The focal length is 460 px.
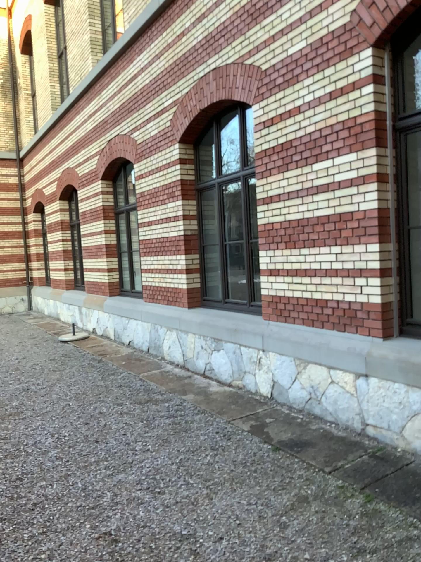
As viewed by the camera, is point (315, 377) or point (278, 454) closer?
point (278, 454)

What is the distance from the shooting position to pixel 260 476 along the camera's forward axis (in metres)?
3.32

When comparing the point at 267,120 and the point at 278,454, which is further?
the point at 267,120

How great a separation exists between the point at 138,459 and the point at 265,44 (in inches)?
161

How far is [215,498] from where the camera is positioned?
3.04 metres

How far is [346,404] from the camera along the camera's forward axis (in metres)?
4.03

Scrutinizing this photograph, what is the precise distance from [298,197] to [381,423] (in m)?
2.16

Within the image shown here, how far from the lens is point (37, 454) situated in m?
3.93

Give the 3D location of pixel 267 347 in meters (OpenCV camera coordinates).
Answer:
(0.62, 0.77, 4.90)

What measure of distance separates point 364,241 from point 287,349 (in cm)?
139

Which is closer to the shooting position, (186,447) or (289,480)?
(289,480)

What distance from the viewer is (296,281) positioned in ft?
15.1

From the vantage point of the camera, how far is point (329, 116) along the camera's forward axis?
4082mm

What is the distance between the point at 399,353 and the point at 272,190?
2.10 meters

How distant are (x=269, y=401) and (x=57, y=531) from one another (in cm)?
253

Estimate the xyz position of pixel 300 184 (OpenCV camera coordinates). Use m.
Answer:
(0.88, -0.87, 4.44)

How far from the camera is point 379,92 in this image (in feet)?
12.3

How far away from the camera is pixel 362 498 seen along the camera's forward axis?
2.98m

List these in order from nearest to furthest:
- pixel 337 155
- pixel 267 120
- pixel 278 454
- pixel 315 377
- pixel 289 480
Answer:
1. pixel 289 480
2. pixel 278 454
3. pixel 337 155
4. pixel 315 377
5. pixel 267 120

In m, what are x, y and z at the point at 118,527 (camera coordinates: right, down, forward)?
(-0.55, 1.53, 2.80)

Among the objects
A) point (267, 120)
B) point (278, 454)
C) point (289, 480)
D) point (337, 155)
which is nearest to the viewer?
point (289, 480)

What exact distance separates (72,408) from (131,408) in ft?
2.19

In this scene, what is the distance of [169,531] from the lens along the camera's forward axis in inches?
107
